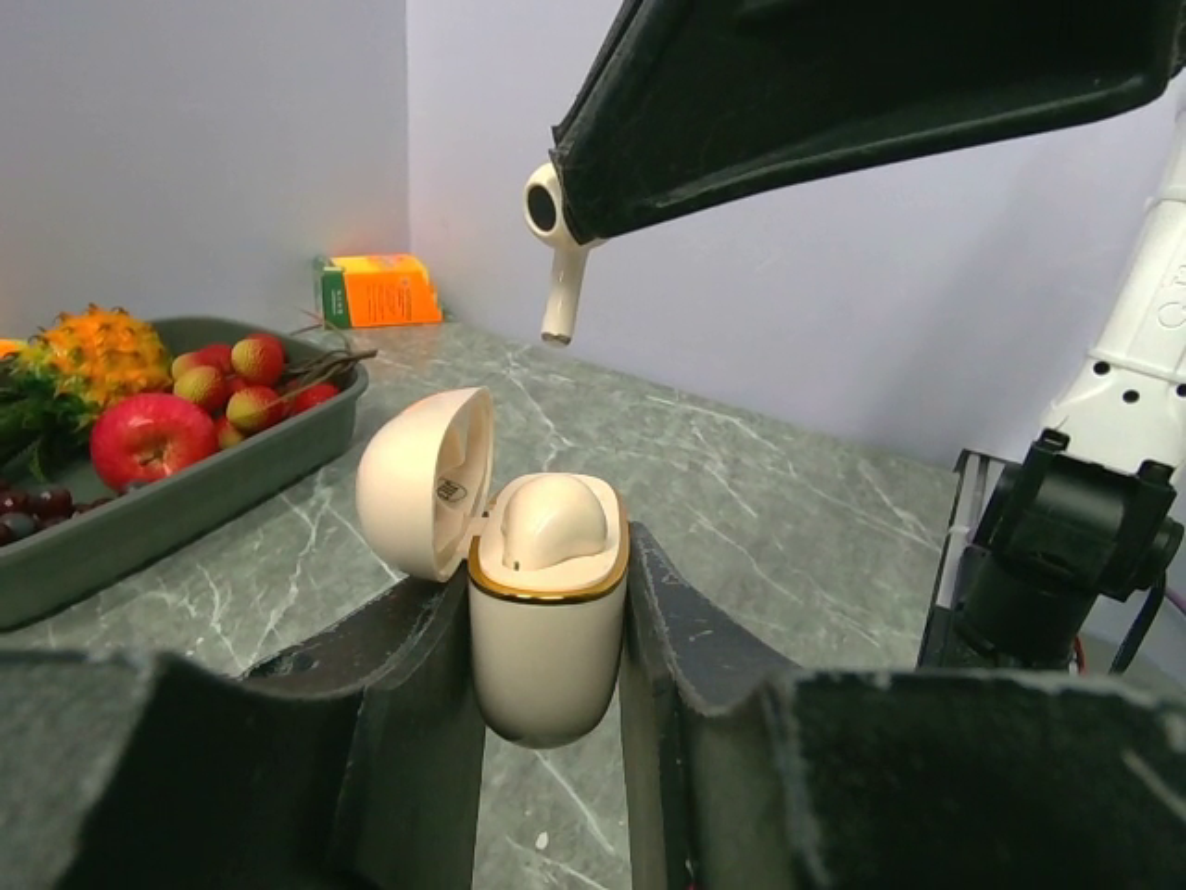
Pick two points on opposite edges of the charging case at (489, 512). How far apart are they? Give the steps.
Actual size ≈ 5.1 cm
Endpoints: (416, 402), (611, 697)
Size in pixels = √((611 − 416)² + (697 − 402)²) = 354 px
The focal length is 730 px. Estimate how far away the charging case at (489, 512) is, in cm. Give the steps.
Depth = focal length × actual size / size in pixels = 730 × 5.1 / 354 = 10.5 cm
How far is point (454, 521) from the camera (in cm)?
10.8
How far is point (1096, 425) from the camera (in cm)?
37.1
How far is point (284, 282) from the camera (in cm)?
83.6
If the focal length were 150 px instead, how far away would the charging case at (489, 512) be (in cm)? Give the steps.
Depth = focal length × actual size / size in pixels = 150 × 5.1 / 354 = 2.2 cm
